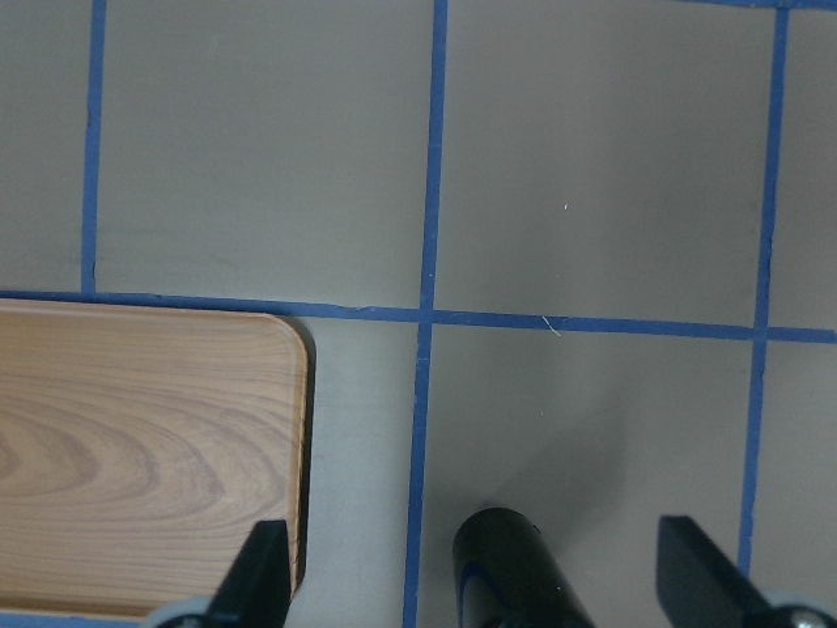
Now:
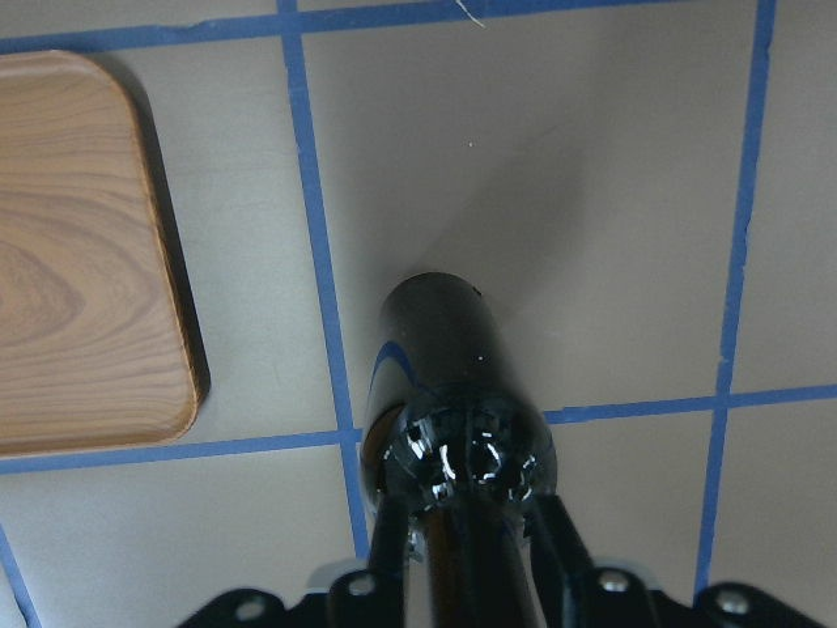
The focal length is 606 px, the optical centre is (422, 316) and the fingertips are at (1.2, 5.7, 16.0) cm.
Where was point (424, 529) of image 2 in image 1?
out of view
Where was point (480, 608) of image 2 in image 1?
out of view
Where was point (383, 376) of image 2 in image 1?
[473, 593]
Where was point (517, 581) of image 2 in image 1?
out of view
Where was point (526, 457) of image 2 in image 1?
out of view
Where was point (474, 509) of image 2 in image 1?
out of view
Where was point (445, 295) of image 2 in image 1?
[515, 528]
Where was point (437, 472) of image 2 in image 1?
out of view
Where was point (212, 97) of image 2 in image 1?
[361, 356]
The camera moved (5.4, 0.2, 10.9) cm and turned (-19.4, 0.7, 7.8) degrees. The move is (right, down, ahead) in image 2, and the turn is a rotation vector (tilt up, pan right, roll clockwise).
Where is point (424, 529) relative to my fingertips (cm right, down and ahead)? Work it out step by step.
Match in image 1: out of view, so can't triangulate
Depth ~ 19.0 cm
Right of the camera = (x - centre x) * depth / focal length = (424 - 422) * 19.0 / 606 = 0.1 cm
Down from the camera = (y - centre y) * depth / focal length = (529 - 316) * 19.0 / 606 = 6.7 cm
From the fingertips = (right, down, depth) - fingertips = (0.1, 6.7, 19.0) - (1.2, 5.7, 16.0) = (-1.1, 1.0, 3.0) cm
Would the fingertips close on that exact spot? no
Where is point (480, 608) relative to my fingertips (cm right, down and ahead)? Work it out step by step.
Match in image 1: out of view, so can't triangulate
Depth ~ 14.7 cm
Right of the camera = (x - centre x) * depth / focal length = (480 - 422) * 14.7 / 606 = 1.4 cm
Down from the camera = (y - centre y) * depth / focal length = (608 - 316) * 14.7 / 606 = 7.1 cm
From the fingertips = (right, down, depth) - fingertips = (1.4, 7.1, 14.7) - (1.2, 5.7, 16.0) = (0.2, 1.4, -1.3) cm
Would the fingertips close on that exact spot? maybe
